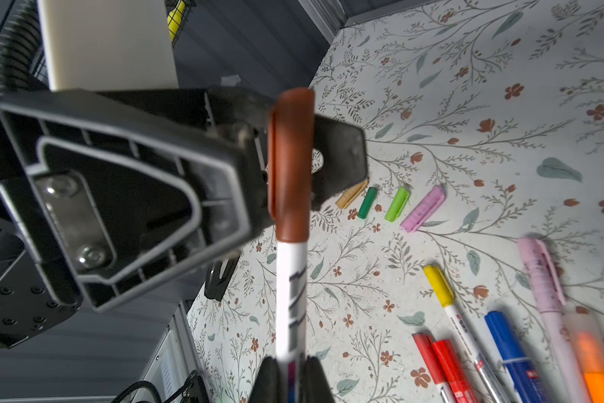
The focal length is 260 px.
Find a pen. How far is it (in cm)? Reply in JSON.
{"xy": [440, 285], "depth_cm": 25.1}
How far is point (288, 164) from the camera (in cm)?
7.4
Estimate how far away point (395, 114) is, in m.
0.376
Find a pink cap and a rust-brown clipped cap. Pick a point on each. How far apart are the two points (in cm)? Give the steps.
Pink cap: pixel (435, 197), depth: about 28.5 cm
Rust-brown clipped cap: pixel (287, 151), depth: about 7.3 cm
Gap in the image plane: about 15.9 cm
Depth gap = 28.5 - 7.3 = 21.2 cm
Total distance = sqrt(gap in the image plane^2 + depth gap^2) = sqrt(15.9^2 + 21.2^2) = 26.5 cm
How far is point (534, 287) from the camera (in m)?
0.203
